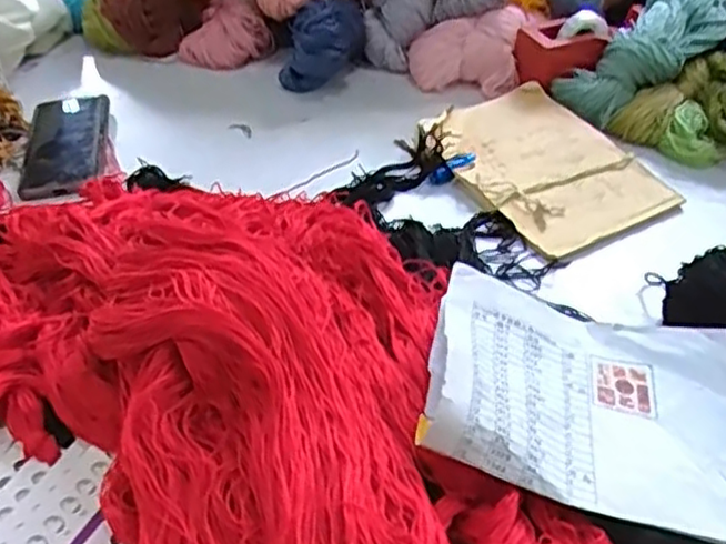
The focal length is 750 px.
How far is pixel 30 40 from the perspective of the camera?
34.16 inches

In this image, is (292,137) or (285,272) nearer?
(285,272)

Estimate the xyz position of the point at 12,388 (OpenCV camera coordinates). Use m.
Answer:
(-0.217, 0.072, 0.464)

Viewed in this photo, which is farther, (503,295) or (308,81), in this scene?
(308,81)

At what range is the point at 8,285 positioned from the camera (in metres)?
0.544

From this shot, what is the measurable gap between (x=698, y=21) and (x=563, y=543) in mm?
573

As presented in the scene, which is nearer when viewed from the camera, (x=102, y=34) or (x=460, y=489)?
(x=460, y=489)

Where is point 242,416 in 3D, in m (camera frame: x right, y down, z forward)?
(-0.068, 0.081, 0.419)

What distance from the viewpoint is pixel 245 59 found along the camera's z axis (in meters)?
0.880

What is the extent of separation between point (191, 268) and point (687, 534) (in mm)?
319

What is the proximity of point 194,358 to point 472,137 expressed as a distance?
1.255 ft

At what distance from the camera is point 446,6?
808 mm

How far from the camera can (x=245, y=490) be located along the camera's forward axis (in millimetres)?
394

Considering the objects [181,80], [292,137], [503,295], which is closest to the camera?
[503,295]

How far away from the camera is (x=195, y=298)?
438 millimetres

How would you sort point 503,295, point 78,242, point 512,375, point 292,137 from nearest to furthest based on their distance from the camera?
point 512,375 < point 503,295 < point 78,242 < point 292,137

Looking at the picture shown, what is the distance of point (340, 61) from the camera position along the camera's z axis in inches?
31.51

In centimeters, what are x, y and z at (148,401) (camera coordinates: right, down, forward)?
(-11.9, 7.2, 41.5)

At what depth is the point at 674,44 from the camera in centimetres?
72.4

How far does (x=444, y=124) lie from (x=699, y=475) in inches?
15.26

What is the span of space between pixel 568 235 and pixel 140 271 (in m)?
0.339

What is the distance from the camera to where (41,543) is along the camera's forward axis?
1.382 feet

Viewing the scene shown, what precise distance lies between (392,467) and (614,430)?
141 millimetres
